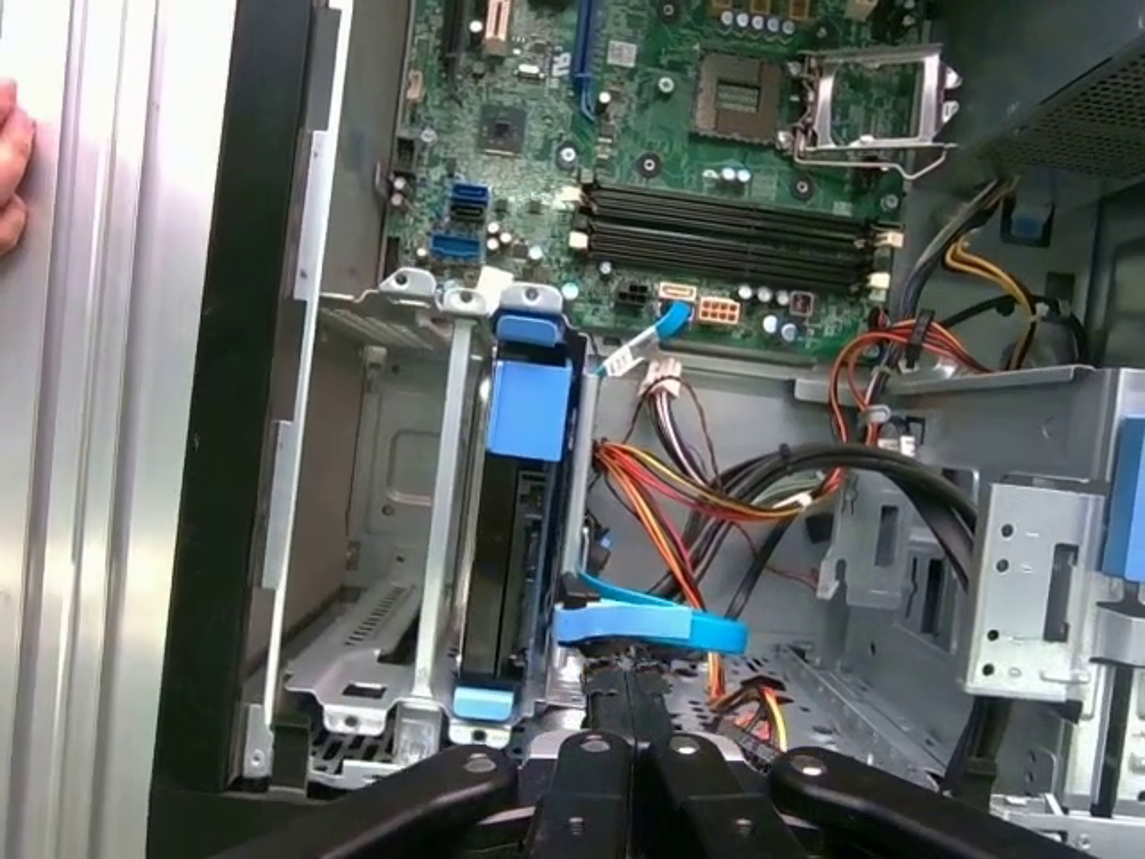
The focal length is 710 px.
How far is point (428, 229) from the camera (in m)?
0.345
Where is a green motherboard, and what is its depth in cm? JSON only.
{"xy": [585, 151], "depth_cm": 34.9}
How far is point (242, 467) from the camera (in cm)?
18.4
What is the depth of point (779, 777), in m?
0.104
